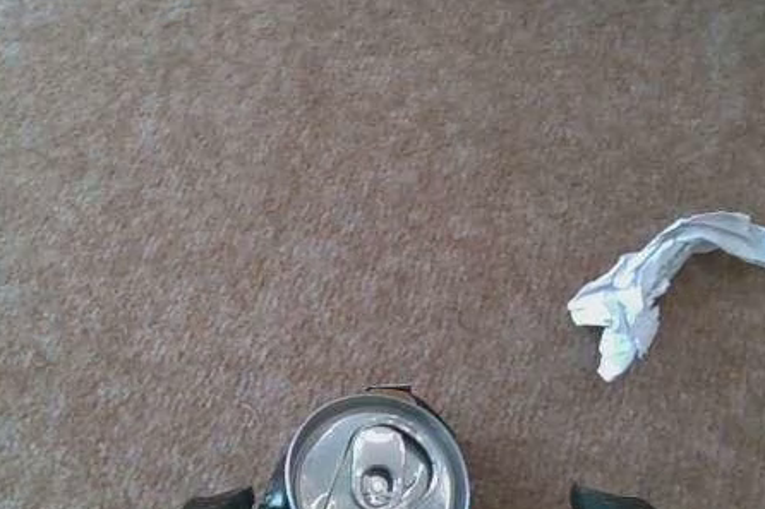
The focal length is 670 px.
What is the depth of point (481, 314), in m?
0.249
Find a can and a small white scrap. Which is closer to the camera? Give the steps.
Can: at (376, 479), depth ~ 19.5 cm
Small white scrap: at (616, 302), depth ~ 23.5 cm
Compare the depths: 19.5 < 23.5
Answer: can
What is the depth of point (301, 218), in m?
0.268
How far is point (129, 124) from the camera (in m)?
0.289
